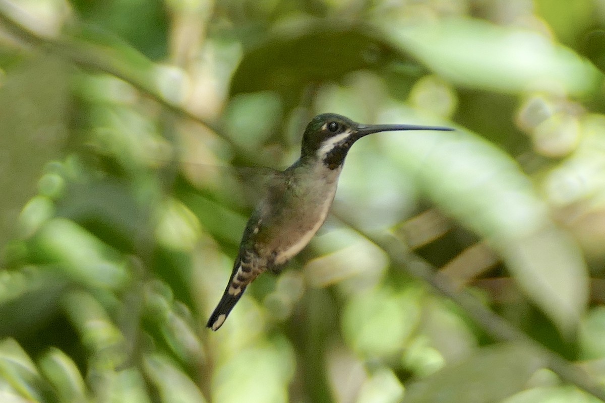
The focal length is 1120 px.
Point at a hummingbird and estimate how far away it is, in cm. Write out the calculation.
Pixel: (295, 204)
Edge pixels: (206, 326), (355, 123)
Size in the image = sqrt((355 - 206)^2 + (326 - 123)^2) = 252 px
Physical size: about 8.3 cm
Depth = focal length * physical size / size in the image = 1120 * 8.3 / 252 = 36.9 cm
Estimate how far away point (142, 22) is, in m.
0.673
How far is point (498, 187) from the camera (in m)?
0.551
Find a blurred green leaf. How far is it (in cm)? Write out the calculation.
Pixel: (498, 214)
Edge pixels: (393, 109), (586, 305)
Size in the image = sqrt((586 - 393)^2 + (305 - 109)^2) = 275 px
Physical size: about 13.3 cm
Depth = focal length * physical size / size in the image = 1120 * 13.3 / 275 = 54.2 cm
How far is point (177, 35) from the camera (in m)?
0.626
